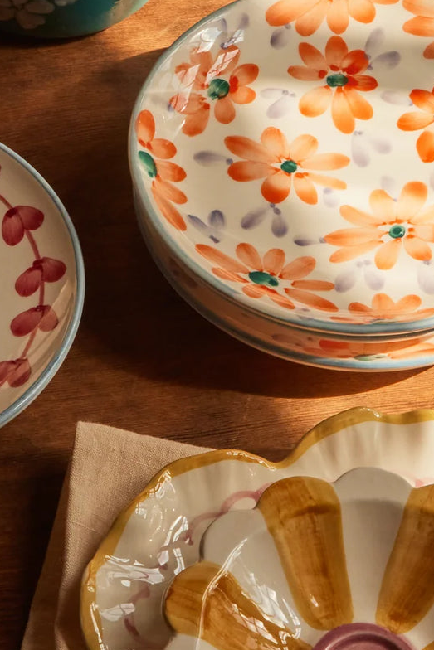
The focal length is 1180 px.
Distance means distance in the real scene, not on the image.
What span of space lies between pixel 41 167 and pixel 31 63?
8 centimetres

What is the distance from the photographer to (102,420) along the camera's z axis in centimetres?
64

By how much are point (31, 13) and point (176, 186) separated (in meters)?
0.15

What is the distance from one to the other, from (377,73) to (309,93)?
0.04 meters

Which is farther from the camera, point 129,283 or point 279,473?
point 129,283

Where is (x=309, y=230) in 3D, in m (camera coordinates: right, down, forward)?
(0.05, -0.06, 0.69)

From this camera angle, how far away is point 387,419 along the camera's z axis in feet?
1.90

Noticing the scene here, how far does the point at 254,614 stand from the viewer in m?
0.53

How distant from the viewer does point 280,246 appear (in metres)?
0.68

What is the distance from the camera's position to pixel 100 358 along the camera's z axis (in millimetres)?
659

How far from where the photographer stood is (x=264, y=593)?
54cm

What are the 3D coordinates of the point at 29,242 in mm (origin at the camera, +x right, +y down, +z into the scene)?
(-104, -46, 650)

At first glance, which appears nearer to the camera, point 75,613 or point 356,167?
point 75,613

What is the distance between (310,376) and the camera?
66 cm

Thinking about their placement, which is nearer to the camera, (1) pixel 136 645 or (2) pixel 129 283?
(1) pixel 136 645

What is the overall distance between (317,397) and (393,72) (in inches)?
8.7

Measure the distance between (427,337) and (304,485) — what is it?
12 centimetres

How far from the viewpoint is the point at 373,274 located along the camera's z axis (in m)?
0.67

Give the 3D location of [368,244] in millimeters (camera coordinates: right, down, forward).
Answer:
(88, -47, 681)

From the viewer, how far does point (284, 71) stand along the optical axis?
73cm

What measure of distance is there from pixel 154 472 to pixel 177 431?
0.04 m
